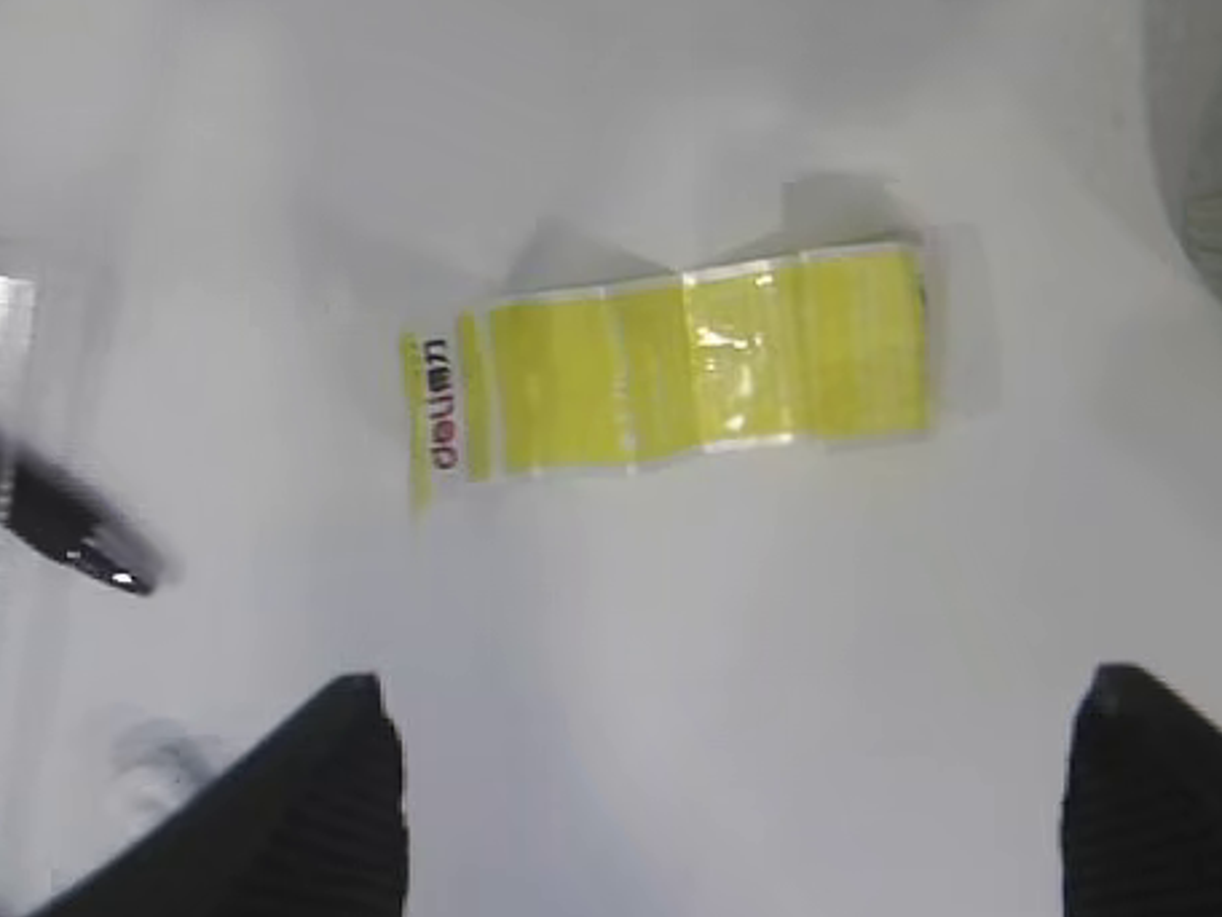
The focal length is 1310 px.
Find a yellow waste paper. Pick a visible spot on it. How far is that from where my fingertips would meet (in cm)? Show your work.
Where the fingertips would meet: pixel (730, 707), depth ~ 12.1 cm
Yellow waste paper: pixel (794, 347), depth ~ 26.0 cm
Ahead = object depth - fingertip depth = 26.0 - 12.1 = 13.9 cm
Right of the fingertips ~ 1.1 cm
Down from the fingertips ~ -4.2 cm
Distance = sqrt(ahead**2 + right**2 + down**2) = sqrt(13.9**2 + 1.1**2 + (-4.2)**2) = 14.6 cm
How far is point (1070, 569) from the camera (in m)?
0.29
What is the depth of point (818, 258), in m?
0.25
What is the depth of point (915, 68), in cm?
27.3
